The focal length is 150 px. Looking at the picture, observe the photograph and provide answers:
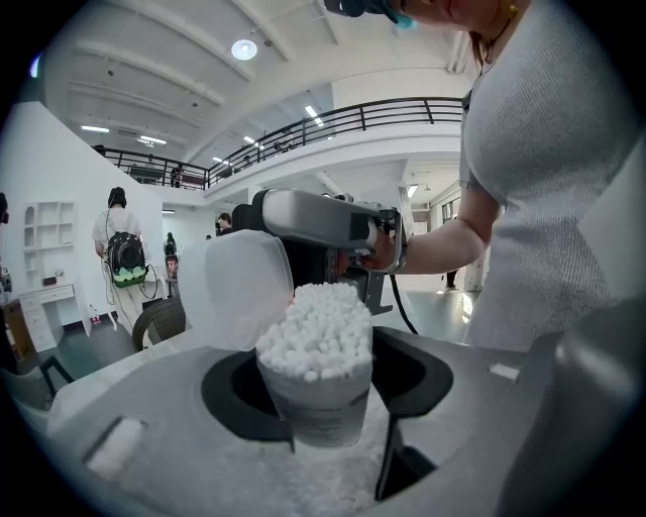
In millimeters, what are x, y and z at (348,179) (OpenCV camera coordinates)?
(623, -2047, 3931)

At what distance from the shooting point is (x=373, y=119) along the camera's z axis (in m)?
2.371

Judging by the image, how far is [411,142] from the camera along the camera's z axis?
2023 millimetres

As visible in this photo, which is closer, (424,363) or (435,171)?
(424,363)

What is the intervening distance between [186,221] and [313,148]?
4.960 meters

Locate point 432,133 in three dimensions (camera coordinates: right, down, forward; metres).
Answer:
(1.770, -1.998, 1.835)

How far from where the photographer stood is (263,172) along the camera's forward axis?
308.5 cm

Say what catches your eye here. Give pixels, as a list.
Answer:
- container (315, 354)

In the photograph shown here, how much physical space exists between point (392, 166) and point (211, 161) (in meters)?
8.541

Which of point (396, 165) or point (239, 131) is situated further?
point (239, 131)

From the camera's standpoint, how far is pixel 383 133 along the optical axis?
2.116 m

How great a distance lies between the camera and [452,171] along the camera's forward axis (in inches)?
113.88

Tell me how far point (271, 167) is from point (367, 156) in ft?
6.678

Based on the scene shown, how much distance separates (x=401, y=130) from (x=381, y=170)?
1300 millimetres

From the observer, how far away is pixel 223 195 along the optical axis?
3694mm

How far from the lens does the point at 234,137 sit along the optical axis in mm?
5190

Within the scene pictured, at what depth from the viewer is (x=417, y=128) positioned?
191.0 centimetres
